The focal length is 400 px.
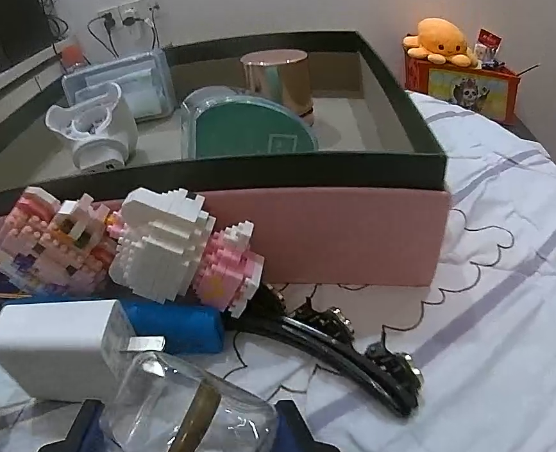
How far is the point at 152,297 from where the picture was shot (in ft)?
0.444

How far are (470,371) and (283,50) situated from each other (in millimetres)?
237

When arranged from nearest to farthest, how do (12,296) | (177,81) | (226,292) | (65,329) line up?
(65,329) → (226,292) → (12,296) → (177,81)

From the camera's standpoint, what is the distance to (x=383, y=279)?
0.160 m

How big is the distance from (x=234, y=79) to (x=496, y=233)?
24.9 centimetres

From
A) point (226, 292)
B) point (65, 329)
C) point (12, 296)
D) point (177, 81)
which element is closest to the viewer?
point (65, 329)

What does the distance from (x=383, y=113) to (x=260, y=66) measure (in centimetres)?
8.3

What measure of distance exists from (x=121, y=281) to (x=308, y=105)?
18.7 centimetres

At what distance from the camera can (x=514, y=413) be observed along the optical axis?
4.34 inches

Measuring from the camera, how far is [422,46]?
995 millimetres

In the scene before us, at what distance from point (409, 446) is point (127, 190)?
0.135 metres

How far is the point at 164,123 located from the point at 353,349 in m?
0.256

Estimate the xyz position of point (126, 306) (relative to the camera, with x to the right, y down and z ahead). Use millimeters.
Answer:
(-55, 29, 134)

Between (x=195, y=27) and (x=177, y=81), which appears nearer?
(x=177, y=81)

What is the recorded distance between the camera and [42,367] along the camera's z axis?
111mm

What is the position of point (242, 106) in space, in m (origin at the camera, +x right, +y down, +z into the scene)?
(-0.015, -0.059, 0.188)

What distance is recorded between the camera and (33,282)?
141 millimetres

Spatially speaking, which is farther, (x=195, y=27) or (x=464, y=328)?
(x=195, y=27)

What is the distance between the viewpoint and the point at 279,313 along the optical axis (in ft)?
0.473

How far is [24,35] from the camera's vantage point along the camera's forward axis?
0.999 m

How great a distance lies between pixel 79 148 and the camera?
227mm

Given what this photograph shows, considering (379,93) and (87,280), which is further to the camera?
(379,93)

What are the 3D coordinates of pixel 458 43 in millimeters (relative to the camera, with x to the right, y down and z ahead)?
(521, -523, 936)
